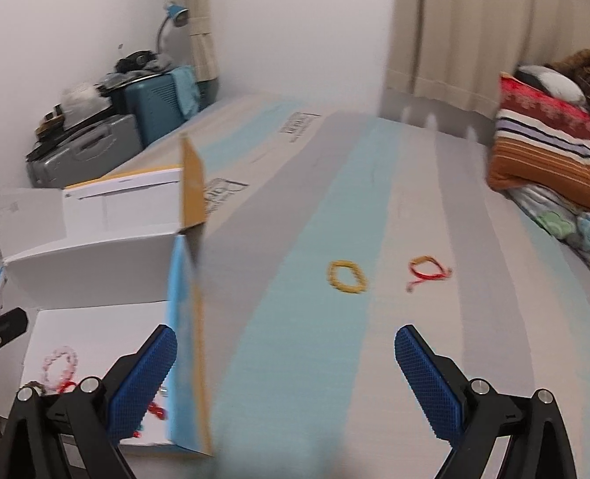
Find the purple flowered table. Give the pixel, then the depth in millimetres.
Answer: I don't see the purple flowered table anywhere in the frame.
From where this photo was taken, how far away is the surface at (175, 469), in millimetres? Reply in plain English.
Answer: The depth of the surface at (175, 469) is 188 mm.
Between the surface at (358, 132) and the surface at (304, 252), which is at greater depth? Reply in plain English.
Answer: In this photo, of the surface at (358, 132) and the surface at (304, 252), the more distant one is the surface at (358, 132).
